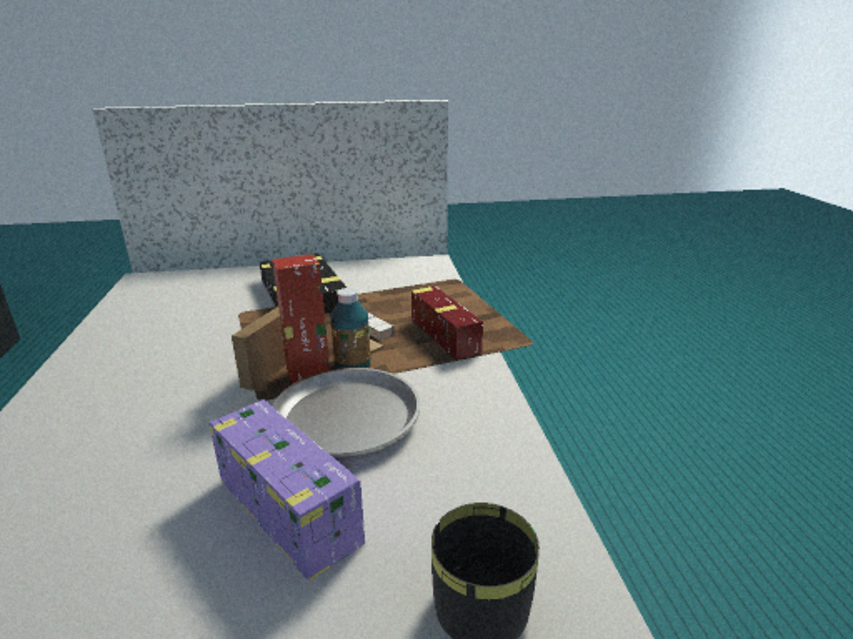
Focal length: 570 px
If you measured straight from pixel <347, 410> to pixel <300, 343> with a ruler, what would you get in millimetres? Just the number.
126
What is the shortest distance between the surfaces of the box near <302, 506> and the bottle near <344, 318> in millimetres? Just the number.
208
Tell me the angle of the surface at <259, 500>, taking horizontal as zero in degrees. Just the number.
90
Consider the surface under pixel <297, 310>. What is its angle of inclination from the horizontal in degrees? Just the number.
90
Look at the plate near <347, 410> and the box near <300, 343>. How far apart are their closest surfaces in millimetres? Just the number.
14
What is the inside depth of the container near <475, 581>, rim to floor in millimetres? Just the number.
79
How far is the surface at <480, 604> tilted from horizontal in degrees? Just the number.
89
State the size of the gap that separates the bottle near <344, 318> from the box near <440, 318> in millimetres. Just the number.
124
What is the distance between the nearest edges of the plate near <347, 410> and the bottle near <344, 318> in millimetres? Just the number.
20
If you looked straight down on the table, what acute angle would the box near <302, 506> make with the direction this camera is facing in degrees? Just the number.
42
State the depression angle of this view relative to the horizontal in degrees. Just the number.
26
